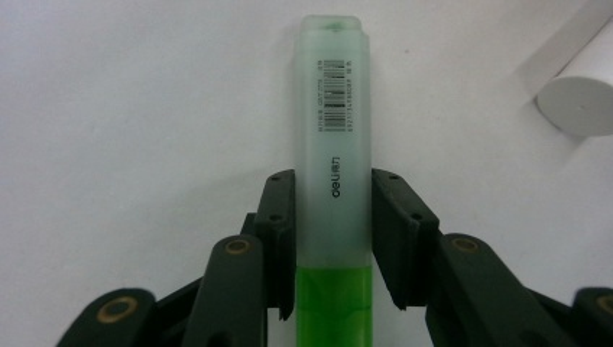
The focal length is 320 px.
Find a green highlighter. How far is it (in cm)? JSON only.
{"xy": [333, 61], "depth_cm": 8.6}
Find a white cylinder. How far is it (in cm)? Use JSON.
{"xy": [576, 97], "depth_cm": 10.5}
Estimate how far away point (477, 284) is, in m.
0.055
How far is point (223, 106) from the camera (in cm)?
11.2
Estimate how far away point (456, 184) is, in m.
0.116
